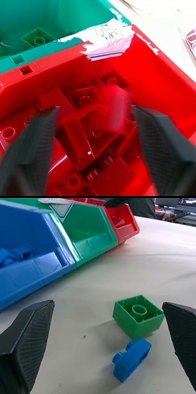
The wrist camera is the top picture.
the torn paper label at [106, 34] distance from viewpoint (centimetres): 13
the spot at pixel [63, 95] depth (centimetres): 12
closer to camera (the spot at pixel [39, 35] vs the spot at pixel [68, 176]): spot at pixel [68, 176]
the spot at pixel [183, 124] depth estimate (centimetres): 15
